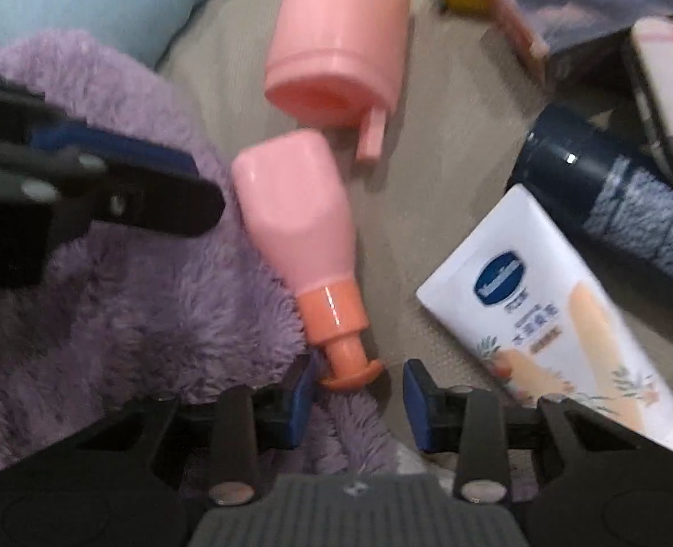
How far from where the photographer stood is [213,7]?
0.253m

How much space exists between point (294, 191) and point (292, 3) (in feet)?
0.256

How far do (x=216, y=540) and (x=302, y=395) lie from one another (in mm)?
61

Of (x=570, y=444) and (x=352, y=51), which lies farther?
(x=352, y=51)

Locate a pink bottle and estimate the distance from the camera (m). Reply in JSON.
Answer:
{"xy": [301, 218], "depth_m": 0.143}

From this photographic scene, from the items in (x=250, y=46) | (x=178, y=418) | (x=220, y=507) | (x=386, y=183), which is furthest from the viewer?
(x=250, y=46)

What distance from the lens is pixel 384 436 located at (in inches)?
5.65

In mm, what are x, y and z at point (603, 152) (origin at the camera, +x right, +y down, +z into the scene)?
(78, -36, 106)

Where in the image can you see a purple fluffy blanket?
(109,327)

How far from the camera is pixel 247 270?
5.64 inches

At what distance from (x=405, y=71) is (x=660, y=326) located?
0.478 ft

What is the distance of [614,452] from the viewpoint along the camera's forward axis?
2.30 inches

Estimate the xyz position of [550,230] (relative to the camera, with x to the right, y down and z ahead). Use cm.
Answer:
(6.4, -1.3, 11.7)

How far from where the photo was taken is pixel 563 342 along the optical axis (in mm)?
114

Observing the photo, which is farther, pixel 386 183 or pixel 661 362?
pixel 386 183

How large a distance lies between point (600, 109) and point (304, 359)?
0.143m

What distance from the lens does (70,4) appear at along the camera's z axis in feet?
0.692

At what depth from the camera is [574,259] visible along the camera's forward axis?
0.113 meters

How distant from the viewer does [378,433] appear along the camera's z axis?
143 millimetres
